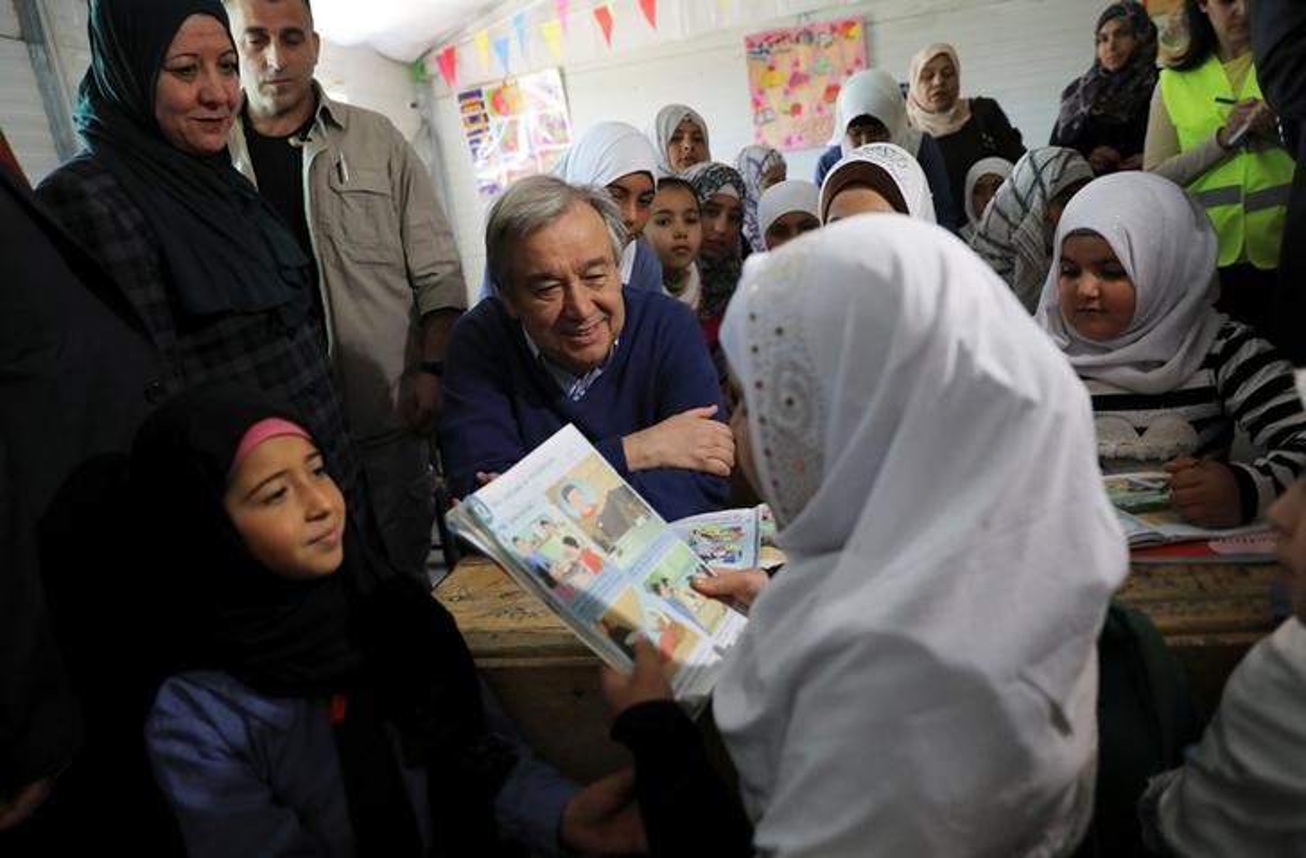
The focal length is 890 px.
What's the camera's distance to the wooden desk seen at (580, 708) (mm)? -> 1055
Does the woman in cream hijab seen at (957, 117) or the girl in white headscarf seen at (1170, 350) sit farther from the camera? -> woman in cream hijab
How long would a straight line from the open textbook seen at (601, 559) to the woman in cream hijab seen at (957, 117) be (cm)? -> 238.8
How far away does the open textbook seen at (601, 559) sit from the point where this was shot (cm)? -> 100.1
